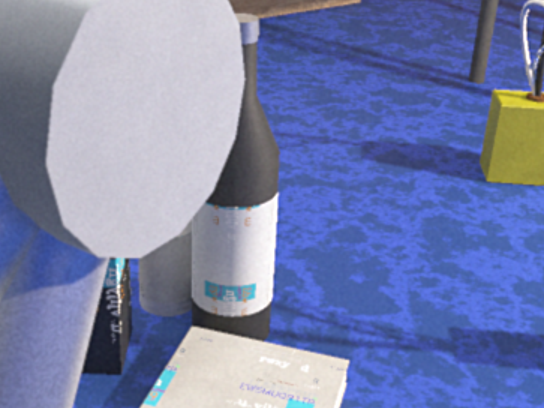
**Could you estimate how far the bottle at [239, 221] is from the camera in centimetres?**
~69 centimetres

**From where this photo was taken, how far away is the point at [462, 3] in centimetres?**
~206 centimetres

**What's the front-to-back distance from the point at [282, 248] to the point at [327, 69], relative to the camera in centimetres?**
~60 centimetres

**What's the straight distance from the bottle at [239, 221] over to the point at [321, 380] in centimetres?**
~15 centimetres

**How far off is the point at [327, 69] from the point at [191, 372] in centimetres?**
~95 centimetres

